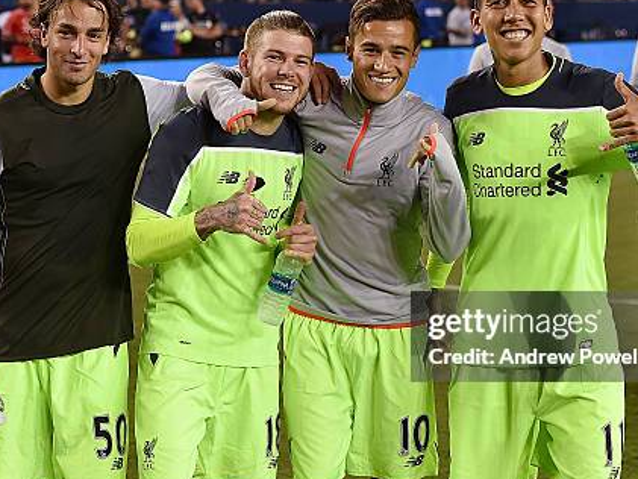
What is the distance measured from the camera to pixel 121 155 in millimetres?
4880

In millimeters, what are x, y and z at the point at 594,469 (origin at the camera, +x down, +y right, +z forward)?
(706, 848, 4710)

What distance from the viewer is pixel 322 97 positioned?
498 centimetres

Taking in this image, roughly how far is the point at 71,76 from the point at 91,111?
0.15 m

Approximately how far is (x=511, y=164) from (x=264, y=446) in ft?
3.90

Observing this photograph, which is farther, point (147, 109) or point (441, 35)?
point (441, 35)

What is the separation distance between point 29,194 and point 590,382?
1847mm

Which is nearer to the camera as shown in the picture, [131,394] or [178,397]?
[178,397]

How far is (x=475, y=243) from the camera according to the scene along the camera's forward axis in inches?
194

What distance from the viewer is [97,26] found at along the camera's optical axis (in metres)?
4.76

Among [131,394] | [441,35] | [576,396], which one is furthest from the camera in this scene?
[441,35]

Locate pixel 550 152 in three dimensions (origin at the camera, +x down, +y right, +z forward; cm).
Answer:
(-28, 73, 484)

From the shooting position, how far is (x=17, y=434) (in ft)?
15.6

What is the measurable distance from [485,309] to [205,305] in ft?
2.95

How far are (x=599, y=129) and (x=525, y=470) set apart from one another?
1.12 meters

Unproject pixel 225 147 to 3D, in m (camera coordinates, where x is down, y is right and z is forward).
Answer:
(-0.29, -0.30, 4.83)

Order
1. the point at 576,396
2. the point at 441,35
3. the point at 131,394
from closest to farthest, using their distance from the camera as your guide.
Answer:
the point at 576,396 < the point at 131,394 < the point at 441,35

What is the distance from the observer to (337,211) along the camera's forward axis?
495cm

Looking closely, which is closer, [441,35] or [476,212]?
[476,212]

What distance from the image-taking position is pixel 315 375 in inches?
193

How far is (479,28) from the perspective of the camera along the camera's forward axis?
16.5 feet

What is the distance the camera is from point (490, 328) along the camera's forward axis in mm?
4867

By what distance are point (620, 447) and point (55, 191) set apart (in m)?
1.94
